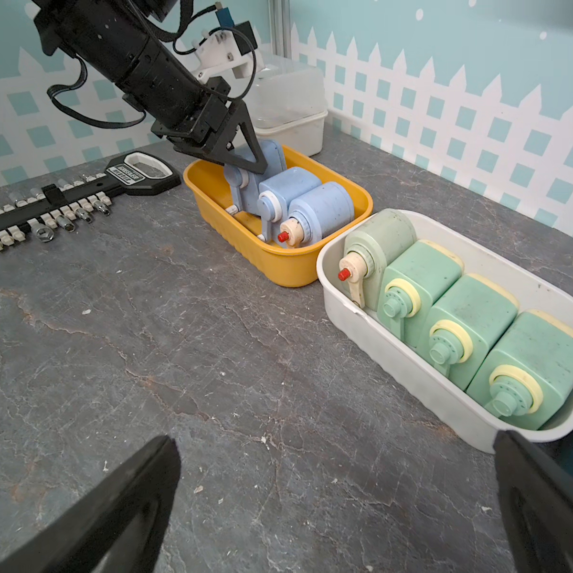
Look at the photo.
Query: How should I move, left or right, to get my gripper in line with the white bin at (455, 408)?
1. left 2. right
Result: 2. right
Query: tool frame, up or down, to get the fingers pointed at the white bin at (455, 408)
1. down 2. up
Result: 1. down
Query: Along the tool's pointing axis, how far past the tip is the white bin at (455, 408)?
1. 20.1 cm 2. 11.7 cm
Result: 2. 11.7 cm
